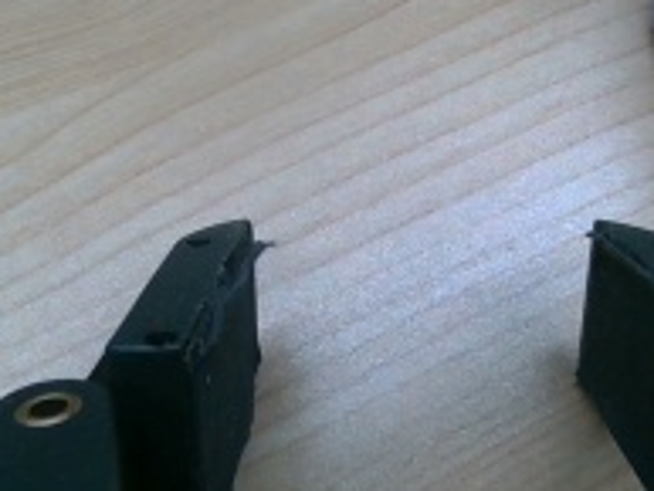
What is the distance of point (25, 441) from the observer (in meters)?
0.06

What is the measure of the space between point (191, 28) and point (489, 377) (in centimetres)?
9.1

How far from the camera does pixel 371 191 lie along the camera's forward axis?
4.99 inches

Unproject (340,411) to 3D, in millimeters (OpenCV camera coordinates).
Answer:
(2, 24, 108)

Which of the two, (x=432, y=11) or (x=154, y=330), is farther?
(x=432, y=11)

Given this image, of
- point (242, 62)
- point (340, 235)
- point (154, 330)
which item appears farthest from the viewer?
point (242, 62)

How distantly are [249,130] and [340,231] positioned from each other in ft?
0.09

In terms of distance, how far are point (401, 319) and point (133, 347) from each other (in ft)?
0.18

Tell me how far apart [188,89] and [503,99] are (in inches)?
2.34

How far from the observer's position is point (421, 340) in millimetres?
113

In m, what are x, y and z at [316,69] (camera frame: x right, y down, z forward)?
(-0.002, -0.034, 0.142)

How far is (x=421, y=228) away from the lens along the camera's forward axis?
12.3 cm

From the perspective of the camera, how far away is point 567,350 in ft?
0.36

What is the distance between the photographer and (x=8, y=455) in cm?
6.1

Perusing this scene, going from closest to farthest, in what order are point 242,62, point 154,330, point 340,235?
point 154,330, point 340,235, point 242,62

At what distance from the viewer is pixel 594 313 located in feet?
0.30

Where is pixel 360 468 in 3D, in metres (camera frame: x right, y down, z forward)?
(0.005, 0.031, 0.103)

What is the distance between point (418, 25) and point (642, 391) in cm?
9.2

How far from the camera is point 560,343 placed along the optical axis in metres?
0.11

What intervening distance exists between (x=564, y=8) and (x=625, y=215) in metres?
0.05

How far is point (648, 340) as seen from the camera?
7.8cm

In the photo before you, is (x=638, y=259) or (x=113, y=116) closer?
(x=638, y=259)

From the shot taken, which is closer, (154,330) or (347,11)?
(154,330)
